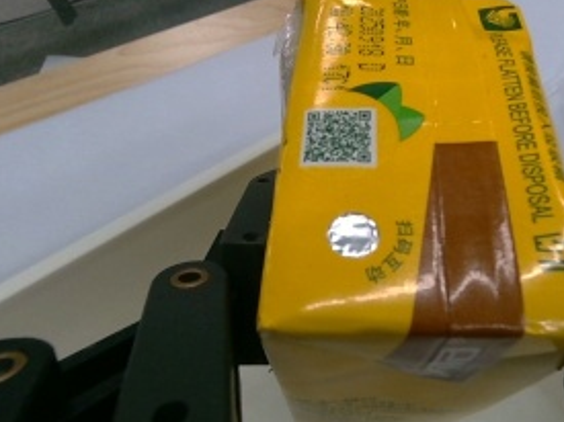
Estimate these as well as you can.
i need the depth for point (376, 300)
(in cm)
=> Approximately 6.0 cm
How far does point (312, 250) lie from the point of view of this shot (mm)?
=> Approximately 64 mm
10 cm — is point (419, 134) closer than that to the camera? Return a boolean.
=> True
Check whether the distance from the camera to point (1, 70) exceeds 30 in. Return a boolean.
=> True
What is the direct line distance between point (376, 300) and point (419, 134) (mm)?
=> Approximately 30 mm
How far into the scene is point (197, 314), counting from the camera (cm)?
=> Approximately 6.9 cm
